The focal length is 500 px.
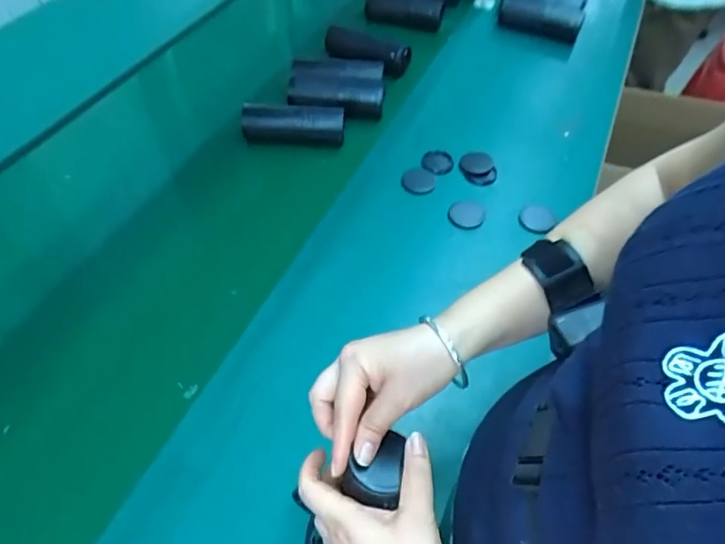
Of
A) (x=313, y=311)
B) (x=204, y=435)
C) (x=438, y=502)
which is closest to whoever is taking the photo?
(x=438, y=502)

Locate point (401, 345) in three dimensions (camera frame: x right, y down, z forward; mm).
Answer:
(28, 52, 355)

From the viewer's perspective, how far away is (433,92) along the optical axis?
985 millimetres

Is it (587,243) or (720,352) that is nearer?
(720,352)

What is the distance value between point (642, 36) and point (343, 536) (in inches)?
56.01

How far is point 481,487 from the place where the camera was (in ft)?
1.166

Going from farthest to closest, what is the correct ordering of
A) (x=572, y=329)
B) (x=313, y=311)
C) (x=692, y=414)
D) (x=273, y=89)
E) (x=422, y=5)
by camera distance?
(x=422, y=5) → (x=273, y=89) → (x=313, y=311) → (x=572, y=329) → (x=692, y=414)

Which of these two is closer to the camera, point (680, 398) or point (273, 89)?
point (680, 398)

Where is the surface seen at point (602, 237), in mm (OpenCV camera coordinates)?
(172, -25, 360)

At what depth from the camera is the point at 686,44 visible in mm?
1595

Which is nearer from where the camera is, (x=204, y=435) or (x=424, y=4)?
(x=204, y=435)

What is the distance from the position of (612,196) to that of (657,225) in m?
0.176

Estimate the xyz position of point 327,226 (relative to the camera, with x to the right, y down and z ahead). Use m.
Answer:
(-0.051, -0.065, 0.720)

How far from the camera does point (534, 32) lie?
113.2 cm

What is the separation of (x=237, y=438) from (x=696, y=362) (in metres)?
0.502

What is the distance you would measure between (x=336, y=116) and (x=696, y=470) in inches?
28.89

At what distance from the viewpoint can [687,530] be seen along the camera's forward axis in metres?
0.145

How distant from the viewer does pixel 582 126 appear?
105.9cm

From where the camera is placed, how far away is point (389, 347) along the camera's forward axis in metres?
0.354

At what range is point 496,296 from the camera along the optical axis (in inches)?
14.36

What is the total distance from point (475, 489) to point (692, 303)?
23.4cm

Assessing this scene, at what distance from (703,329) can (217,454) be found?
50.5 cm

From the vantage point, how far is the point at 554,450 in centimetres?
26.9
